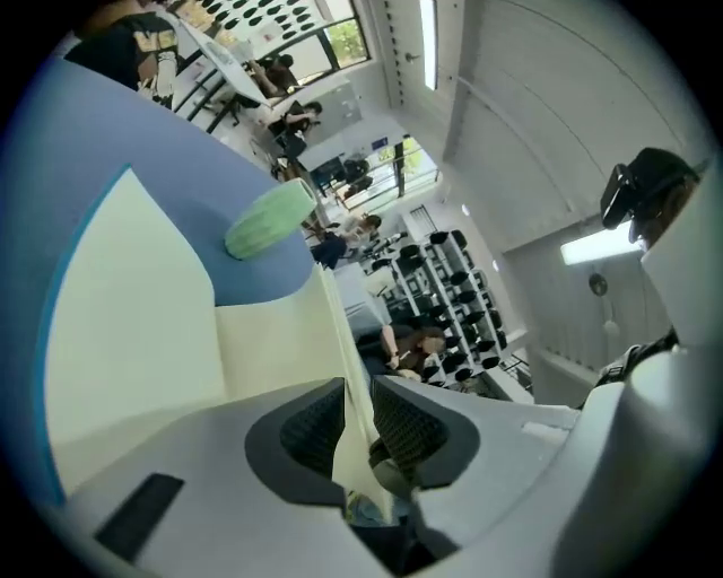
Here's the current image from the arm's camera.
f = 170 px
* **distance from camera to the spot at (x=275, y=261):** 0.27 m
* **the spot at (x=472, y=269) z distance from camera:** 2.17 m
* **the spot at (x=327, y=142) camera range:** 2.89 m
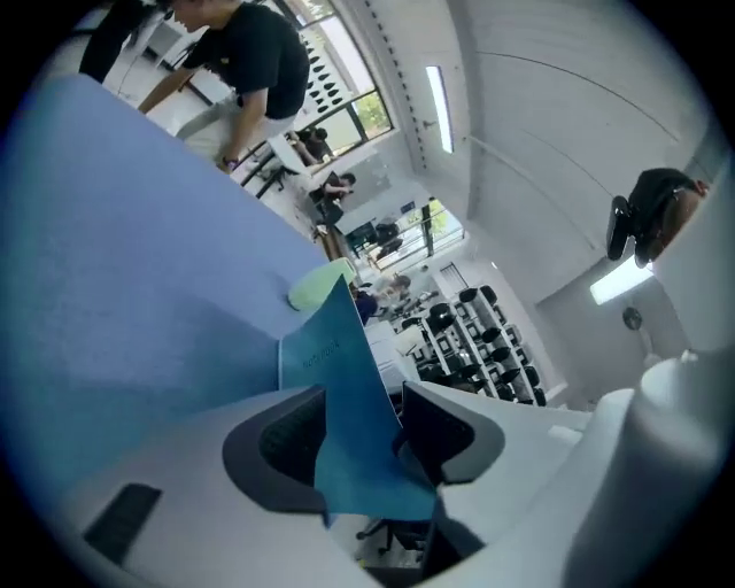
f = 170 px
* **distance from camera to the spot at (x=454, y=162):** 2.48 m
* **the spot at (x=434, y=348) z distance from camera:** 2.09 m
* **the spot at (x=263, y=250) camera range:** 0.30 m
